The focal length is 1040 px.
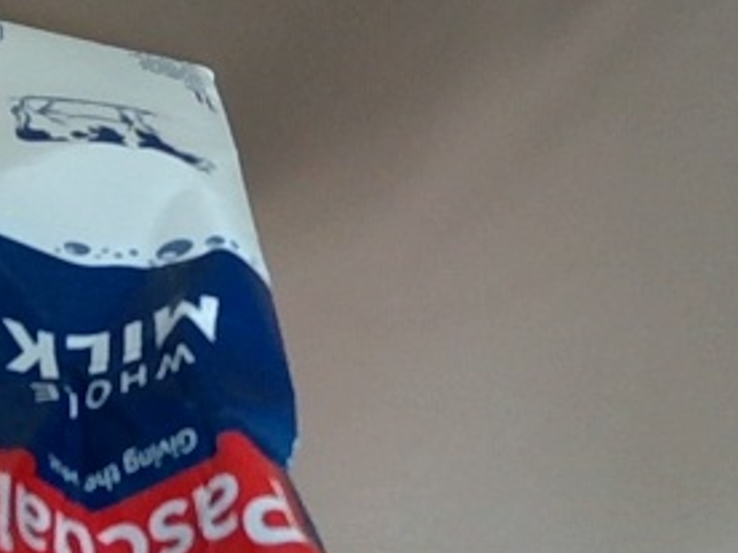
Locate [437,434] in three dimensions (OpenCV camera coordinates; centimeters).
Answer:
(2.2, 5.4, 36.5)

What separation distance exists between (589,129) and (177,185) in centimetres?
15.8

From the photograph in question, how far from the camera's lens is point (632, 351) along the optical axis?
367mm

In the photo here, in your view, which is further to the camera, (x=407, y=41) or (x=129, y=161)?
(x=407, y=41)

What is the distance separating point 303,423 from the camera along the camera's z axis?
345 mm

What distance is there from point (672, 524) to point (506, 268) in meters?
0.16

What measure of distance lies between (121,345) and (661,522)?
319 millimetres

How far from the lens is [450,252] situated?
0.32 m

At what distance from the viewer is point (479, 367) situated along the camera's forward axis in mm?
352

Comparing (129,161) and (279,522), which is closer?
(279,522)

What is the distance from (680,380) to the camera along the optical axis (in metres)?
0.38

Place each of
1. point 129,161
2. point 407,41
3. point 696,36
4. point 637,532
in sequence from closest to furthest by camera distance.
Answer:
1. point 129,161
2. point 407,41
3. point 696,36
4. point 637,532

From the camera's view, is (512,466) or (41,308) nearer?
(41,308)

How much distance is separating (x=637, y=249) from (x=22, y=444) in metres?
0.25

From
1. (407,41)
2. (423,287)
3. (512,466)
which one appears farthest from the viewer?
(512,466)

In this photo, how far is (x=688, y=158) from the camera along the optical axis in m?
0.33

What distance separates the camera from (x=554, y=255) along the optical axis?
1.096 ft

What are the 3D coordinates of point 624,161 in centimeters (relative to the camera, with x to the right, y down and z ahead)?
(7.5, -3.4, 32.1)

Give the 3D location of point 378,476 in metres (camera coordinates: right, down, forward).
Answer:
(0.002, 0.070, 0.369)

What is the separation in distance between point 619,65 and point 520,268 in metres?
0.07

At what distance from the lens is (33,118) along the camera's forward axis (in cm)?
19.4

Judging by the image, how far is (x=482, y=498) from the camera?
15.36 inches

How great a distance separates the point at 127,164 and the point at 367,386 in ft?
0.56
